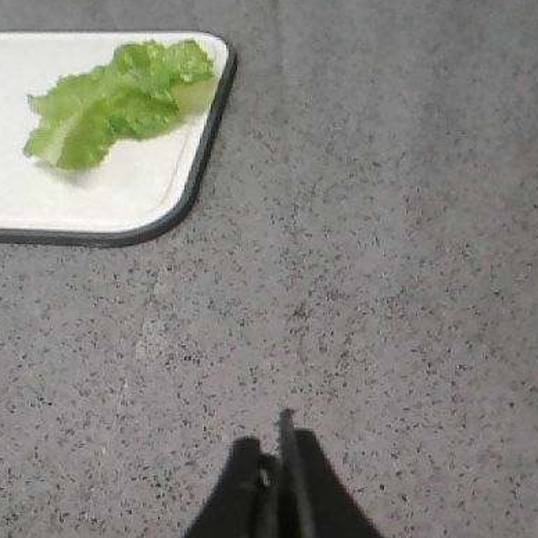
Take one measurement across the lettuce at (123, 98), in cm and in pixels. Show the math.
Physical size: about 14.4 cm
Opposite edges: (24, 148), (207, 56)
Apparent size = sqrt((207 - 24)^2 + (148 - 56)^2) = 205 px
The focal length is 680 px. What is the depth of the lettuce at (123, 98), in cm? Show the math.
Distance from the camera = focal length * physical size / apparent size = 680 * 14.4 / 205 = 47.8 cm
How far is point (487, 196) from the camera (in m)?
0.410
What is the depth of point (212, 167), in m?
0.449
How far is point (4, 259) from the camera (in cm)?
40.8
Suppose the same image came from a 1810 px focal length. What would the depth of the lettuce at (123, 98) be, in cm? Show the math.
Distance from the camera = focal length * physical size / apparent size = 1810 * 14.4 / 205 = 127.1 cm
